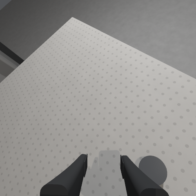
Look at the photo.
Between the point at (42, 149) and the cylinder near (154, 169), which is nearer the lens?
The cylinder near (154, 169).

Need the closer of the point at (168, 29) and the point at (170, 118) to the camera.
The point at (170, 118).

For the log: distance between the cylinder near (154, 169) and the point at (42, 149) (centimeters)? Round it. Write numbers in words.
Twenty-six centimetres.

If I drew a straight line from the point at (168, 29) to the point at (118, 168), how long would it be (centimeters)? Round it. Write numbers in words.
One hundred twenty-nine centimetres.

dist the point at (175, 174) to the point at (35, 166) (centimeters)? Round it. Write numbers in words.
Thirty centimetres.

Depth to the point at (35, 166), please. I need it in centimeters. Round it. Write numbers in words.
Thirty-one centimetres.

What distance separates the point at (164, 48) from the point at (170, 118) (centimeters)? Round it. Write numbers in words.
One hundred two centimetres.

